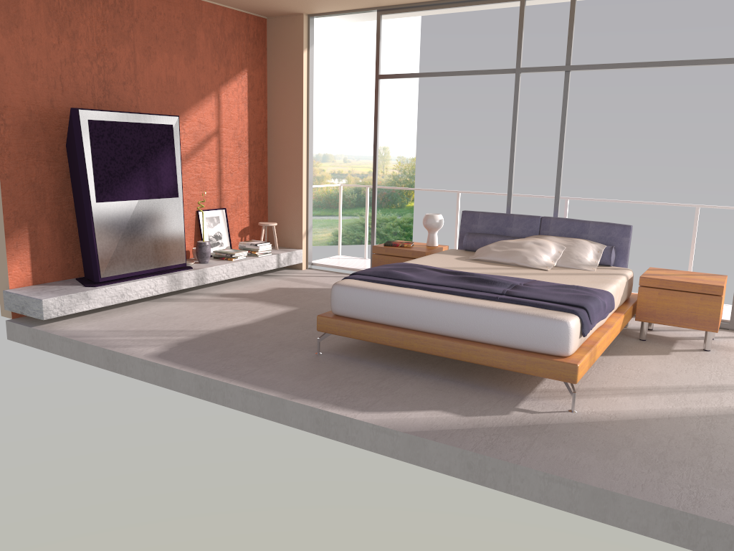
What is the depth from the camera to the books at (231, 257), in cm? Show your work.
Edge pixels: (212, 257), (246, 257)
Real size across the view ~ 40.0 cm
Apparent size = 246 - 212 = 34 px
Focal length ~ 640 px
Depth = focal length * real size / apparent size = 640 * 40.0 / 34 = 752.9 cm
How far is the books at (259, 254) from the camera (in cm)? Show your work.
Edge pixels: (247, 255), (271, 254)
Real size across the view ~ 29.7 cm
Apparent size = sqrt((271 - 247)**2 + (255 - 254)**2) = 24 px
Depth = focal length * real size / apparent size = 640 * 29.7 / 24 = 792.0 cm
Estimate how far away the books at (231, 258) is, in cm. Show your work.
Edge pixels: (212, 257), (243, 258)
Real size across the view ~ 36.7 cm
Apparent size = sqrt((243 - 212)**2 + (258 - 257)**2) = 31 px
Depth = focal length * real size / apparent size = 640 * 36.7 / 31 = 757.7 cm
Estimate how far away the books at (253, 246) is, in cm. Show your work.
Edge pixels: (238, 246), (271, 246)
Real size across the view ~ 40.5 cm
Apparent size = 271 - 238 = 33 px
Depth = focal length * real size / apparent size = 640 * 40.5 / 33 = 785.5 cm
